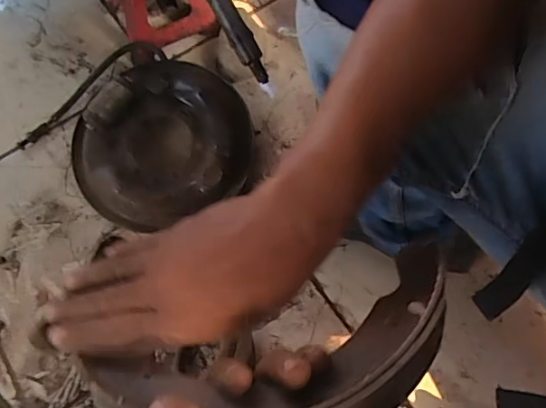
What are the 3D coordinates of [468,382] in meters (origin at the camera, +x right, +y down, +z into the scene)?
(0.248, 0.226, 0.643)

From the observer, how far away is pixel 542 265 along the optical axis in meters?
0.374

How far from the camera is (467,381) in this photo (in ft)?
2.113

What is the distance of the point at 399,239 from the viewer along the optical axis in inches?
24.00

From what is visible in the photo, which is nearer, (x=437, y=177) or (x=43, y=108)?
(x=437, y=177)

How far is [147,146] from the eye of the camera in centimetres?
79.1

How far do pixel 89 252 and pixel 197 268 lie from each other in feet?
1.713

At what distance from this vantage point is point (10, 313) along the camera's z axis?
2.334 feet

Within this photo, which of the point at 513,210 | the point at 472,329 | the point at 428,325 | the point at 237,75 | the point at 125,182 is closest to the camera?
the point at 428,325

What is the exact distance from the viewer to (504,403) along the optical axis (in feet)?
1.460

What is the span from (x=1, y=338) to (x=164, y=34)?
1.727 feet

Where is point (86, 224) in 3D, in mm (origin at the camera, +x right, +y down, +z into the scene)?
(-280, 30, 761)

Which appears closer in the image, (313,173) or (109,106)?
(313,173)

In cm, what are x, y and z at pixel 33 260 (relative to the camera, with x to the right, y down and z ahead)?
(-34.9, 8.2, 74.2)

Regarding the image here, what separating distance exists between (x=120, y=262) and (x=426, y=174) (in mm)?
225

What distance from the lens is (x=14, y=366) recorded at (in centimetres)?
68.1

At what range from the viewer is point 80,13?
90.5 cm

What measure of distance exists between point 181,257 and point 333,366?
10.2cm

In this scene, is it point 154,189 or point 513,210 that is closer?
point 513,210

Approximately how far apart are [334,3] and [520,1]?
0.368 ft

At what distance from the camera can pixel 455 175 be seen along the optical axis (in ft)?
1.234

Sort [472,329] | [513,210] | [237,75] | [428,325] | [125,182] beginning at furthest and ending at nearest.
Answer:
[237,75] > [125,182] > [472,329] > [513,210] > [428,325]

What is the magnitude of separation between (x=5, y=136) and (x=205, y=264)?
26.83 inches
